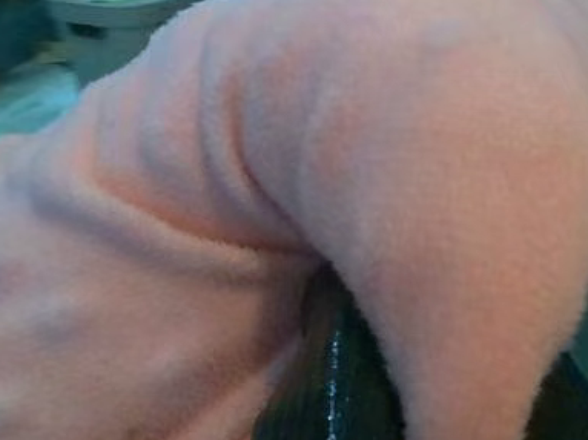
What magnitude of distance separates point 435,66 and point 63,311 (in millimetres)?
69

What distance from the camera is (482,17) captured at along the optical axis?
73mm

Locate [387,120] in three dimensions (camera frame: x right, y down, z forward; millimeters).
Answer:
(10, -11, 67)

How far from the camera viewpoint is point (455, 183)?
60 millimetres

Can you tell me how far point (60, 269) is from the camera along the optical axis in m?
0.105

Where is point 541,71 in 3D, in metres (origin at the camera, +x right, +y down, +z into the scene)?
(0.027, -0.016, 0.065)

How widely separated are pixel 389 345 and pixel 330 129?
0.026 m

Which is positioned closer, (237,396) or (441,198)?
(441,198)

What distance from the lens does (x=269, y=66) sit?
87 millimetres

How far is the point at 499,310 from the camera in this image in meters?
0.057

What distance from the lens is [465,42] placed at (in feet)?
0.225

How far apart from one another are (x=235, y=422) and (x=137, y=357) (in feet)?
0.059

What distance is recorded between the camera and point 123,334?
0.100m

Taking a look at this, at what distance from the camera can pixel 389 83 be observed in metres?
0.069

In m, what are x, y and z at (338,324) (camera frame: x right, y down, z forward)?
(0.005, 0.011, 0.068)

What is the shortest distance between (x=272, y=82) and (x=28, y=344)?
56 mm

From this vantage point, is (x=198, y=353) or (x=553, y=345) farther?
(x=198, y=353)

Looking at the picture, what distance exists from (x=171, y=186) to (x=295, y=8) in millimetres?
33

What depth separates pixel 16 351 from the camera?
0.336 ft

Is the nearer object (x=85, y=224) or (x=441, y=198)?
(x=441, y=198)

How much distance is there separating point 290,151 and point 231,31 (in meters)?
0.030
